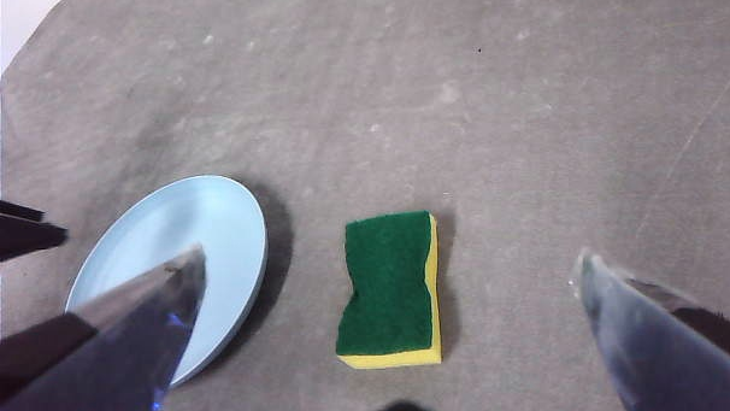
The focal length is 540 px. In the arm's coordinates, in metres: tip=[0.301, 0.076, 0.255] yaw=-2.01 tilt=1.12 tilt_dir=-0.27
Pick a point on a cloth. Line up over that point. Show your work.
Cloth: at (392, 288)
Going straight down, the gripper lands: below the image
Gap right in the image ≈ -0.072 m
Gap up in the image ≈ 0.108 m
Image right, in the arm's axes = (cos(yaw), sin(yaw)) = (cos(-2.01), sin(-2.01)) = (-0.425, -0.905)
Image up, in the arm's axes = (-sin(yaw), cos(yaw)) = (0.905, -0.425)
Move = gap right * image right + gap up * image up = -0.072 * (-0.425, -0.905) + 0.108 * (0.905, -0.425) = (0.128, 0.019) m
New position = tip + move = (0.301, 0.076) + (0.128, 0.019) = (0.429, 0.095) m
Distance to move = sqrt(0.128^2 + 0.019^2) = 0.129 m
Already lined up (within 0.02 m)? 0.129 >= 0.02, so no
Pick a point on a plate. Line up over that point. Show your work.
Plate: at (223, 216)
Going straight down, the gripper lands: below the image
Gap right in the image ≈ -0.243 m
Gap up in the image ≈ 0.221 m
Image right, in the arm's axes = (cos(yaw), sin(yaw)) = (cos(-2.01), sin(-2.01)) = (-0.425, -0.905)
Image up, in the arm's axes = (-sin(yaw), cos(yaw)) = (0.905, -0.425)
Move = gap right * image right + gap up * image up = -0.243 * (-0.425, -0.905) + 0.221 * (0.905, -0.425) = (0.303, 0.126) m
New position = tip + move = (0.301, 0.076) + (0.303, 0.126) = (0.604, 0.202) m
Distance to move = sqrt(0.303^2 + 0.126^2) = 0.328 m
Already lined up (within 0.02 m)? 0.328 >= 0.02, so no
